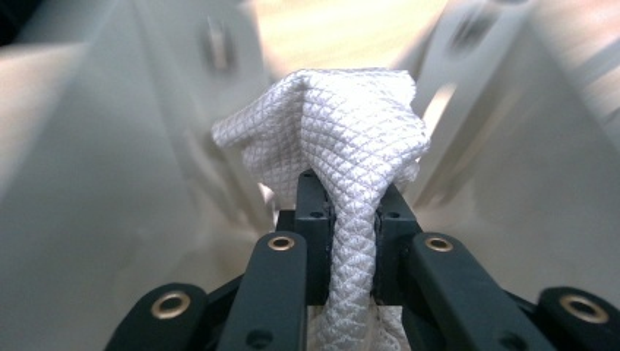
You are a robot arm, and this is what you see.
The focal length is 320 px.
d(the surface at x=424, y=284, the white cloth at x=344, y=123) - 48 millimetres.
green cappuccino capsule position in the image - Not in the image.
the surface at x=263, y=297 depth (from camera) - 57 millimetres.
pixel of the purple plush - Purple plush not visible.
the surface at x=519, y=321 observed depth - 51 millimetres.
